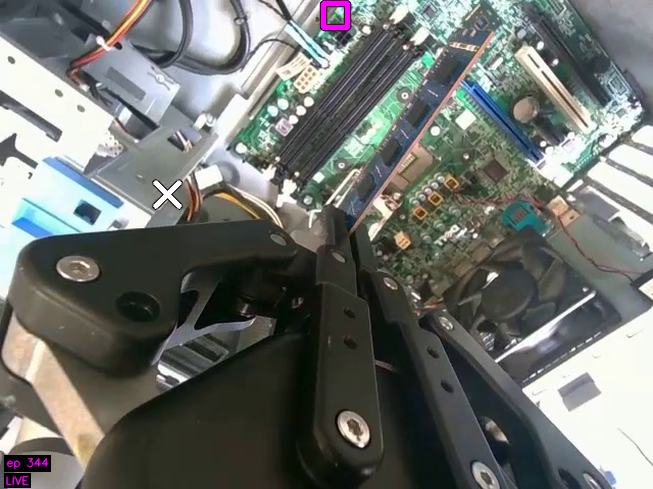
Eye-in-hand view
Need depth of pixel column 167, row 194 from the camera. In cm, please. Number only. 22.1
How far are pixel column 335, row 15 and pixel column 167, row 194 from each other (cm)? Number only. 18.0
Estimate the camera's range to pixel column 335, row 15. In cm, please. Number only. 29.0
